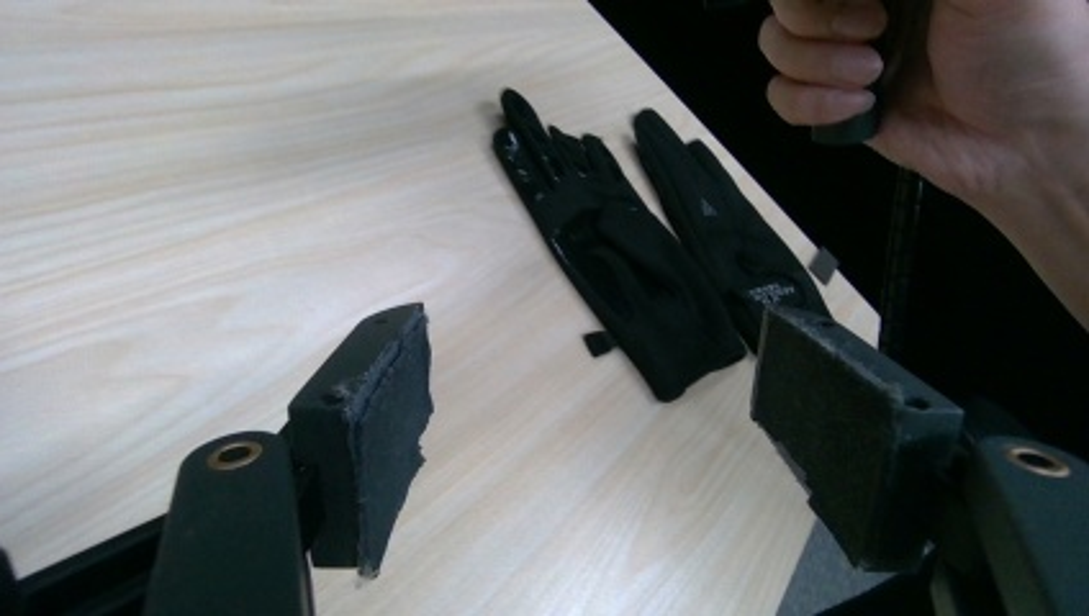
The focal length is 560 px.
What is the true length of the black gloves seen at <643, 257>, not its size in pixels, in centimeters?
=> Roughly 21.0 centimeters.
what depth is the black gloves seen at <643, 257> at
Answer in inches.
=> The black gloves seen at <643, 257> sits about 13.3 inches away.
